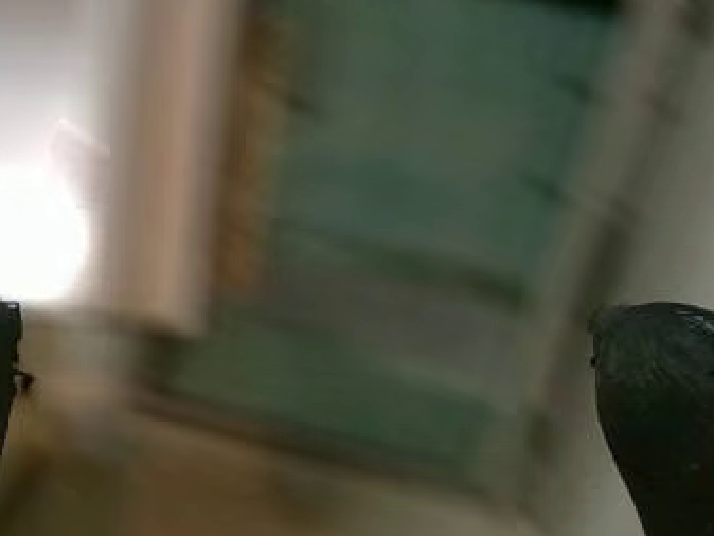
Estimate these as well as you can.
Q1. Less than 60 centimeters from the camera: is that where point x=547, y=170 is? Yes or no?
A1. no

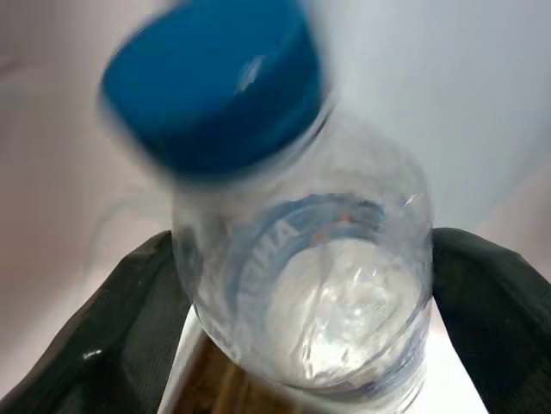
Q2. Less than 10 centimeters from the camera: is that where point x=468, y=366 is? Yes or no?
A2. yes

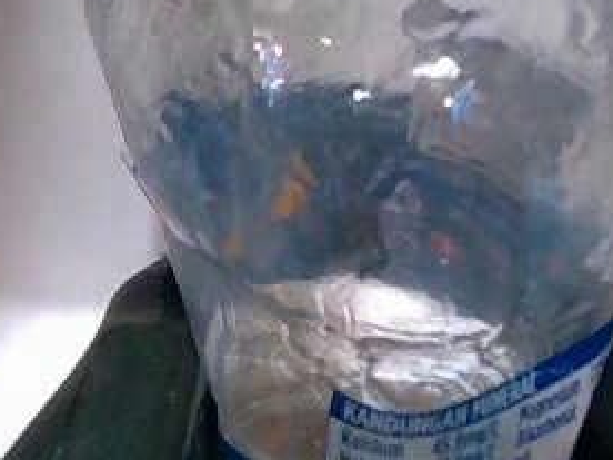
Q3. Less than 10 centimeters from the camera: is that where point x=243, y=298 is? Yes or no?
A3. yes

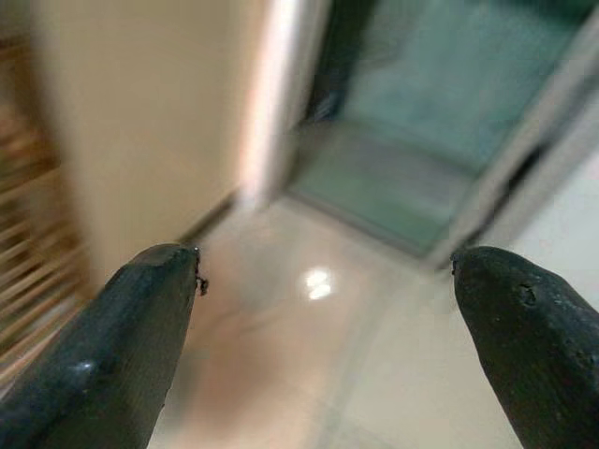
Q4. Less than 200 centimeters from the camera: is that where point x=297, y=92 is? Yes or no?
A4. yes

